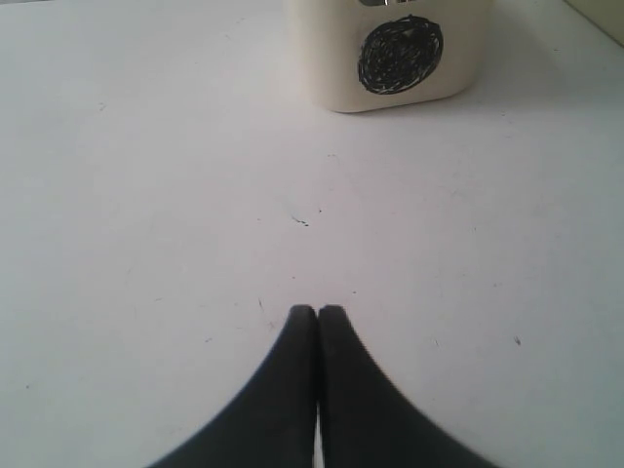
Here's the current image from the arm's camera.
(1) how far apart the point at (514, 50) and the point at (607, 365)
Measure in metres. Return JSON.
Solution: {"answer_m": 0.341}
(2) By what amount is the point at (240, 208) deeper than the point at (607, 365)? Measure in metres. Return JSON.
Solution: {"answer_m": 0.102}
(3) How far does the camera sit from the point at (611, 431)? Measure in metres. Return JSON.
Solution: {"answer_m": 0.207}
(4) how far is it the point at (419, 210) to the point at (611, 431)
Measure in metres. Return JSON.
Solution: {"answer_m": 0.157}
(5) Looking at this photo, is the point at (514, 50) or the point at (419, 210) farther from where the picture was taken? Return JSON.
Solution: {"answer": "point at (514, 50)"}
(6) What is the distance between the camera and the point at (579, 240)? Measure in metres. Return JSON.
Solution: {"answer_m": 0.288}
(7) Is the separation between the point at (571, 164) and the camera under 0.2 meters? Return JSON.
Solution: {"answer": false}
